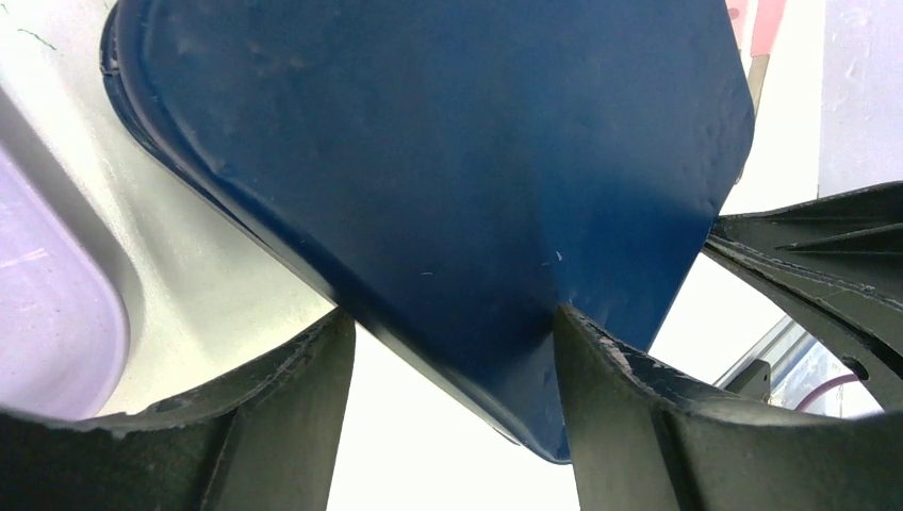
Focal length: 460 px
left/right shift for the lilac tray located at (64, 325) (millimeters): 110 left
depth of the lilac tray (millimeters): 129
